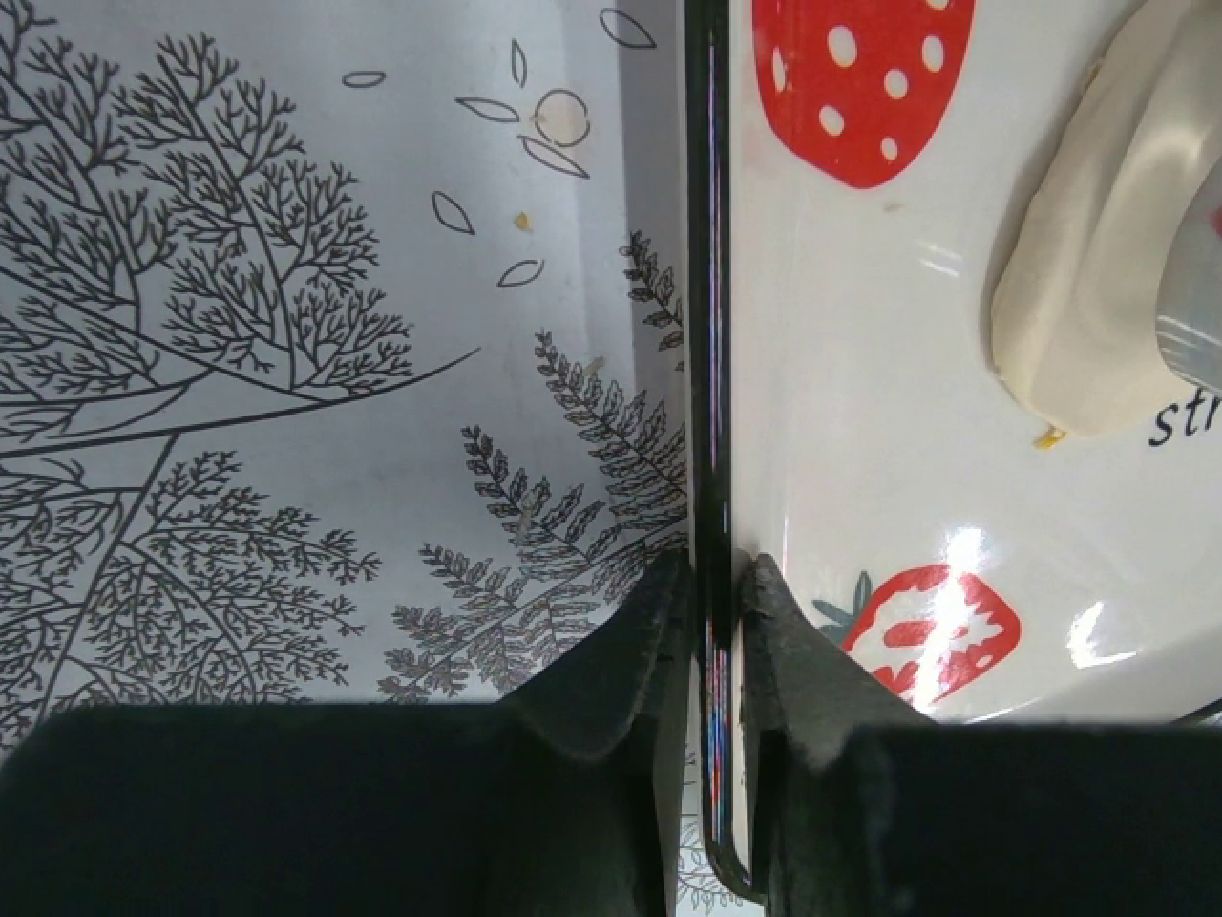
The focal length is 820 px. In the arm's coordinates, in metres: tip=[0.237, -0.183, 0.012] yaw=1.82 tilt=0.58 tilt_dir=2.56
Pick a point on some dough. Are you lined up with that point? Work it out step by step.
Dough: pixel (1205, 62)
Going straight down, the gripper lands at: (712, 570)
Offset right in the image ≈ 0.095 m
Offset up in the image ≈ 0.083 m
Image right, in the arm's axes = (cos(yaw), sin(yaw)) = (cos(1.82), sin(1.82)) = (-0.247, 0.969)
Image up, in the arm's axes = (-sin(yaw), cos(yaw)) = (-0.969, -0.247)
Move = offset right × image right + offset up × image up = 0.095 × (-0.247, 0.969) + 0.083 × (-0.969, -0.247) = (-0.104, 0.072) m
New position = tip + move = (0.237, -0.183) + (-0.104, 0.072) = (0.133, -0.111) m
Distance to move = √((-0.104)² + 0.072²) = 0.126 m
Lined up (within 0.02 m)? 0.126 ≥ 0.02, so no
